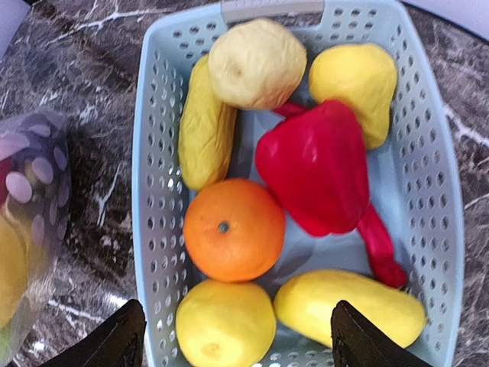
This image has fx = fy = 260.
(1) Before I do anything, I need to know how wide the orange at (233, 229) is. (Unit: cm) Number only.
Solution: 6.9
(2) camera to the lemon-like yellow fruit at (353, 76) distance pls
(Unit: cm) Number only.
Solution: 16.6
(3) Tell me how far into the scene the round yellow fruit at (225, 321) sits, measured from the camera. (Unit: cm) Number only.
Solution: 15.3
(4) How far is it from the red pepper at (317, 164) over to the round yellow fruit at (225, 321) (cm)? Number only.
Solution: 11.3
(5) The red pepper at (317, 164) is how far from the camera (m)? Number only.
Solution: 0.144
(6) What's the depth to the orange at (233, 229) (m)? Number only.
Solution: 0.159
